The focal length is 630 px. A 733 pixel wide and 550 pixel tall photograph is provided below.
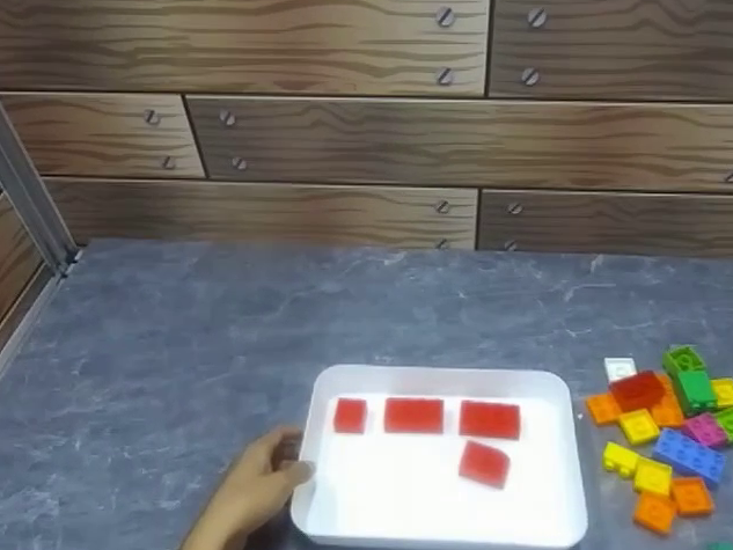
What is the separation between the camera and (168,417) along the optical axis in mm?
717

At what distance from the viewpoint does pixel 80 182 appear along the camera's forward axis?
0.874 m

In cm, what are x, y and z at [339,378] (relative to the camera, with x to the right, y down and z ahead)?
(-2.8, 11.3, 69.3)

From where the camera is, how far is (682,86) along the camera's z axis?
2.153 ft

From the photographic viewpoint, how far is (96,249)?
0.927m

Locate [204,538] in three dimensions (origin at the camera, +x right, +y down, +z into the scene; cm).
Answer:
(-12.8, 21.1, 51.9)

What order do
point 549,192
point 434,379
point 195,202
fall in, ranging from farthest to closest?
point 195,202 > point 549,192 > point 434,379

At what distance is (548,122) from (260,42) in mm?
336

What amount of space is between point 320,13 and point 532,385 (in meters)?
0.452

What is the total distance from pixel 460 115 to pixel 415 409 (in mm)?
337

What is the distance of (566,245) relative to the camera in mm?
836

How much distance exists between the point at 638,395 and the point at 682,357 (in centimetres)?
7.6

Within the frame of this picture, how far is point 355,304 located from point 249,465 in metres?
0.279

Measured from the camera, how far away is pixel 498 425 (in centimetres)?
65.6

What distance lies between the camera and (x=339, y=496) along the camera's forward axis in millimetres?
626

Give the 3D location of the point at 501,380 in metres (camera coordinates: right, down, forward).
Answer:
(0.147, 0.115, 0.675)

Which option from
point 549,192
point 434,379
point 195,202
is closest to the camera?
point 434,379

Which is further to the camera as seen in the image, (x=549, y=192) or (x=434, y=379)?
(x=549, y=192)

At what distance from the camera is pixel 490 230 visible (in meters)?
0.841

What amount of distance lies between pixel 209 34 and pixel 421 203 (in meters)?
0.321

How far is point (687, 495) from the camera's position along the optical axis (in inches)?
23.20
